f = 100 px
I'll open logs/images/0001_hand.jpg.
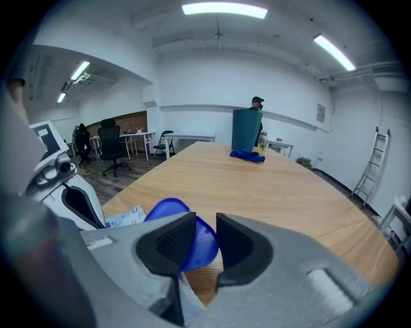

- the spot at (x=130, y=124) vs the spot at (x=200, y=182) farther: spot at (x=130, y=124)
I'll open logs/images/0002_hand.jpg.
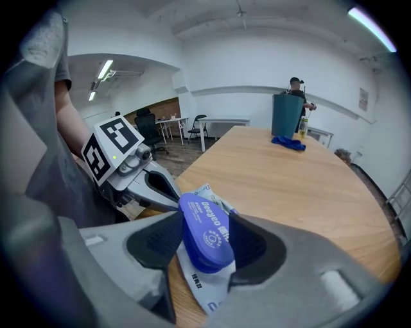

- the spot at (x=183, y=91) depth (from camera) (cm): 230
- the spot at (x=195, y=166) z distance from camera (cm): 32
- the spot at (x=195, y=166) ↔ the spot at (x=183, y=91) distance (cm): 294
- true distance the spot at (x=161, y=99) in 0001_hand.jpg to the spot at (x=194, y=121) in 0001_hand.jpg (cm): 110
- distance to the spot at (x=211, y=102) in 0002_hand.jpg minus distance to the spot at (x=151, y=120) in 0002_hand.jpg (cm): 33
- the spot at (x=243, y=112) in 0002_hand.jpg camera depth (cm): 221
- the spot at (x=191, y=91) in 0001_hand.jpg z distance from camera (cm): 210
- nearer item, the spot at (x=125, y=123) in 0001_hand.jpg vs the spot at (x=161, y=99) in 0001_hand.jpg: spot at (x=161, y=99) in 0001_hand.jpg
